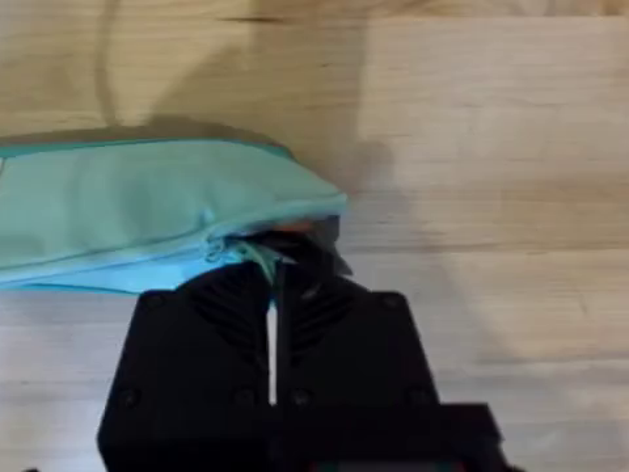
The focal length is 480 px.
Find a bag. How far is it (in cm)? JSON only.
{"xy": [105, 209], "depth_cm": 20.7}
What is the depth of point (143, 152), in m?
0.227
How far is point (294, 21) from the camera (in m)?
0.244
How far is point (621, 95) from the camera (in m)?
0.267
